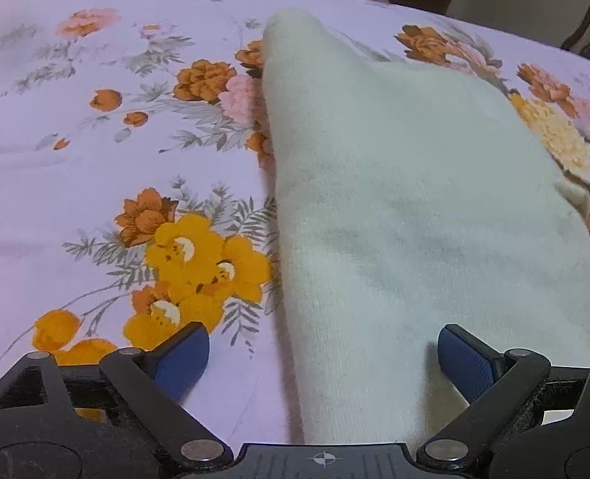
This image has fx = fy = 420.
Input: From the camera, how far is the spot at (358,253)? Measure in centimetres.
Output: 16.2 cm
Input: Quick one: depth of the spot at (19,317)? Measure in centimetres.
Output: 13.3 cm
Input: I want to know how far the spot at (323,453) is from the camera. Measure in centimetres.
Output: 6.2 cm
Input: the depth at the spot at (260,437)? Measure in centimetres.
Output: 13.0 cm
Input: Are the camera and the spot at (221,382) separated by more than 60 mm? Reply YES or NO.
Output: YES
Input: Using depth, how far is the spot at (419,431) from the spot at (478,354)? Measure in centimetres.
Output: 3.7 cm
